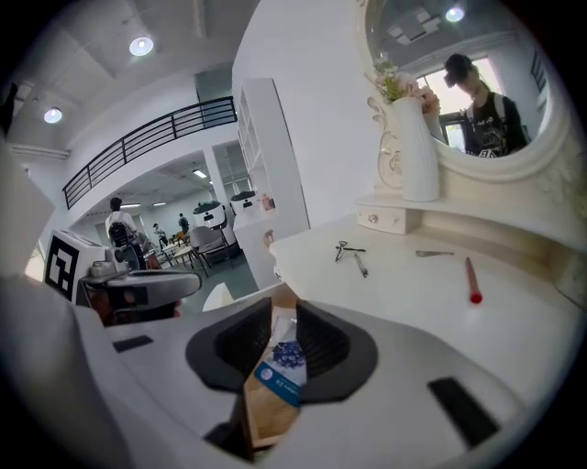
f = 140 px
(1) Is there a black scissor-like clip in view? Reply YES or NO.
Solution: YES
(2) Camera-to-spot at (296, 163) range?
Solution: 39.8 inches
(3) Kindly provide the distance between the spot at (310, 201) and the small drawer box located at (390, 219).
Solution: 29.2 inches
